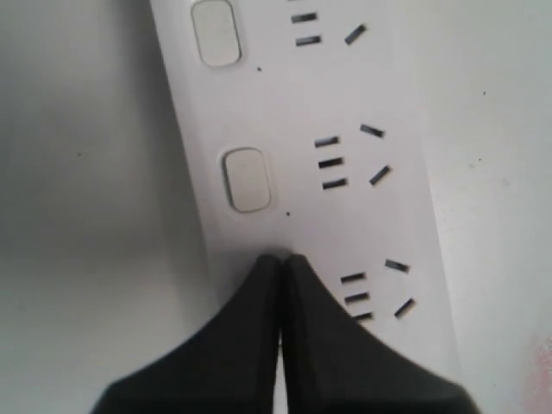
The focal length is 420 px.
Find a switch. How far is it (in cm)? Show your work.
Position in the image: (246, 180)
Edge pixels: (240, 148), (252, 211)
Size in the image = sqrt((252 - 240)^2 + (211 - 148)^2) = 64 px
Real size ≈ 1.7 cm
Distance = focal length * real size / size in the image = 420 * 1.7 / 64 = 11.2 cm
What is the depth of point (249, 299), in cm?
9.0
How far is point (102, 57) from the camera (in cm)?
12.2
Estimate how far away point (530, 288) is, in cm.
15.6
